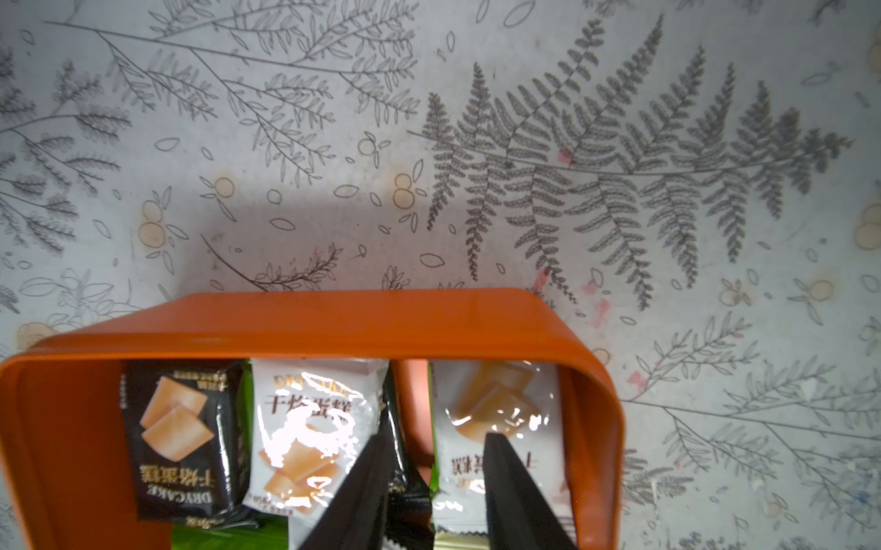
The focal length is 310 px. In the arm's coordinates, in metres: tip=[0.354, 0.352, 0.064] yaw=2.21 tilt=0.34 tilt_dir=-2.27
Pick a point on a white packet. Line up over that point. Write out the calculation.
White packet: pixel (487, 396)
Going straight down, the gripper lands at: (440, 426)
Offset right in the picture ≈ 0.016 m
Offset up in the picture ≈ 0.011 m
Picture right, in the arm's axes = (cos(yaw), sin(yaw)) = (cos(2.21), sin(2.21)) = (-0.597, 0.803)
Picture up, in the arm's axes = (-sin(yaw), cos(yaw)) = (-0.803, -0.597)
Move = offset right · picture right + offset up · picture up = 0.016 · (-0.597, 0.803) + 0.011 · (-0.803, -0.597) = (-0.018, 0.006) m
Target = tip + move = (0.354, 0.352) + (-0.018, 0.006) = (0.336, 0.358) m
Distance to move = √((-0.018)² + 0.006²) = 0.019 m
Lined up to begin with (within 0.02 m)? 0.019 < 0.02, so yes
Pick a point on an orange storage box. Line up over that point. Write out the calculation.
Orange storage box: pixel (75, 508)
Going straight down, the gripper lands at: (440, 426)
Offset right in the picture ≈ -0.124 m
Offset up in the picture ≈ -0.026 m
Picture right, in the arm's axes = (cos(yaw), sin(yaw)) = (cos(2.21), sin(2.21)) = (-0.597, 0.803)
Picture up, in the arm's axes = (-sin(yaw), cos(yaw)) = (-0.803, -0.597)
Move = offset right · picture right + offset up · picture up = -0.124 · (-0.597, 0.803) + (-0.026) · (-0.803, -0.597) = (0.095, -0.084) m
Target = tip + move = (0.354, 0.352) + (0.095, -0.084) = (0.449, 0.268) m
Distance to move = √(0.095² + (-0.084)²) = 0.127 m
Lined up to begin with (within 0.02 m)? 0.127 ≥ 0.02, so no
